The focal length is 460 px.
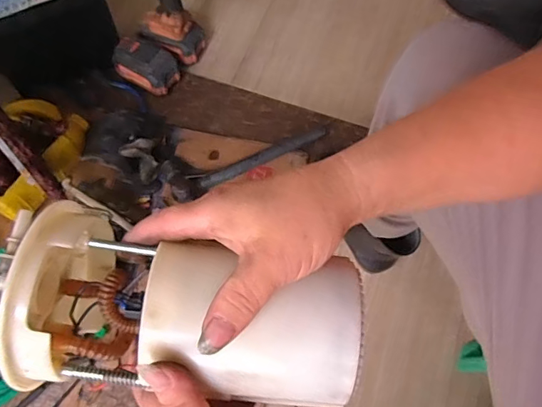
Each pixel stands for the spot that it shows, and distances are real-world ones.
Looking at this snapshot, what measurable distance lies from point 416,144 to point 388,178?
29 mm

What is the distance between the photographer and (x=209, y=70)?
101.6 centimetres

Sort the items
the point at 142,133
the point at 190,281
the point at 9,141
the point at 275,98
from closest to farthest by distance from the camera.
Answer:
the point at 190,281
the point at 9,141
the point at 142,133
the point at 275,98

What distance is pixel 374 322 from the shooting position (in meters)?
0.815

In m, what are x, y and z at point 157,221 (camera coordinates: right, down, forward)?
(-0.070, 0.011, 0.282)

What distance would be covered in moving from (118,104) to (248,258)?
831mm

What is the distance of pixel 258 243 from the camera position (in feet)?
0.829

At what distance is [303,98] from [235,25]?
25.6 cm

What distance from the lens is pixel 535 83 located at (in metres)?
0.311

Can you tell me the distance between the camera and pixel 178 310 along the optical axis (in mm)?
274

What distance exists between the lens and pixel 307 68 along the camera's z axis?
1061 millimetres

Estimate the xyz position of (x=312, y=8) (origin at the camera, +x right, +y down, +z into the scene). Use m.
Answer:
(0.102, -0.481, 1.143)

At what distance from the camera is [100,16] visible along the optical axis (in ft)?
2.882

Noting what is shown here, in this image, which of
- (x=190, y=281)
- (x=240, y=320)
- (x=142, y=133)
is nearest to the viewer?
(x=240, y=320)

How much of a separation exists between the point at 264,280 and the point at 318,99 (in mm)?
821

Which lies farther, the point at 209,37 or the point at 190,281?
the point at 209,37

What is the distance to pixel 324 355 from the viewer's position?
0.281m

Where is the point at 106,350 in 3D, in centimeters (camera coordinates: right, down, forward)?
(-10.1, 9.0, 27.9)

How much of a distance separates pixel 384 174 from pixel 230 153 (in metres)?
0.678

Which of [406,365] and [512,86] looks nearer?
[512,86]

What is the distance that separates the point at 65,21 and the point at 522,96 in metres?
0.822

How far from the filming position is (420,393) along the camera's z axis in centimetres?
76.9

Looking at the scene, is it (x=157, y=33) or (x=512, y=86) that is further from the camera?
(x=157, y=33)
